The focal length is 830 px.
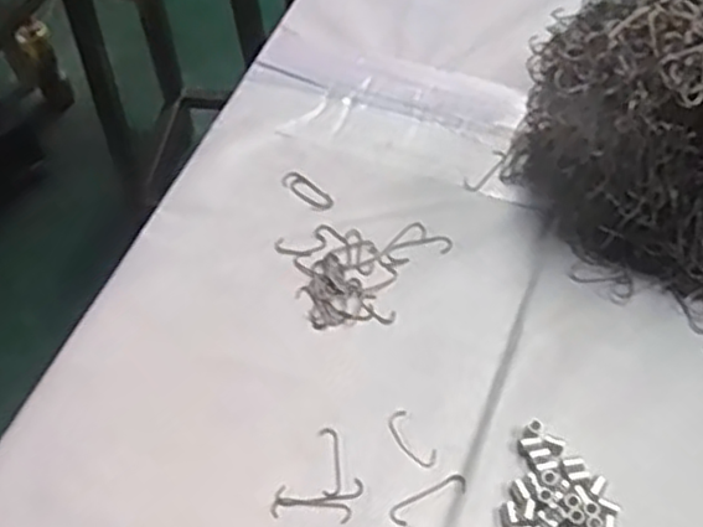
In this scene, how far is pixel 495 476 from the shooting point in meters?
0.448

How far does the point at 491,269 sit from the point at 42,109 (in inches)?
62.02

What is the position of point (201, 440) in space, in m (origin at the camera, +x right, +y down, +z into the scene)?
(-0.086, 0.102, 0.467)

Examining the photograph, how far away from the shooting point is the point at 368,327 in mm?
513

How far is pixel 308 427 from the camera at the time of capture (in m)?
0.472

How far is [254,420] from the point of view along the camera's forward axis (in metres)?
0.475

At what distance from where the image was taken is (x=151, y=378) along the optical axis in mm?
488

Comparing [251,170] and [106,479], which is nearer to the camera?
[106,479]

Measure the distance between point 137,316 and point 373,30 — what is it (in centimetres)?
31.6

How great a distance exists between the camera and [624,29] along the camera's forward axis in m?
0.483

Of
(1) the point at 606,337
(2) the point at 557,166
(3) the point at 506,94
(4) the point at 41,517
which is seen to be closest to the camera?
(4) the point at 41,517

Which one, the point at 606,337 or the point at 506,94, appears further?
the point at 506,94

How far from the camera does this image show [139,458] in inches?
18.11

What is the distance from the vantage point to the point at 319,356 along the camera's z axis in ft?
1.645

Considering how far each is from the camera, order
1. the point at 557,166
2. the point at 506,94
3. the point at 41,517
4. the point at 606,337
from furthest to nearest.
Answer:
the point at 506,94 > the point at 557,166 > the point at 606,337 > the point at 41,517

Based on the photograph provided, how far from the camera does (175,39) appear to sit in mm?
1628

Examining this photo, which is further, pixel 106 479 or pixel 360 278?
pixel 360 278

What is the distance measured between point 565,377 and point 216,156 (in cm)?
29.2

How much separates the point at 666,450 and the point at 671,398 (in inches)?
1.33

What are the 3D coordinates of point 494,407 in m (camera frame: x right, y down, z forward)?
(0.082, 0.083, 0.472)

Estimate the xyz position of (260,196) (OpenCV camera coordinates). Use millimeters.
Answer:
(-63, -45, 576)

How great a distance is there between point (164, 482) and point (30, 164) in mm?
1388

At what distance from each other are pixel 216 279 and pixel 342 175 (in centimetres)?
12.3
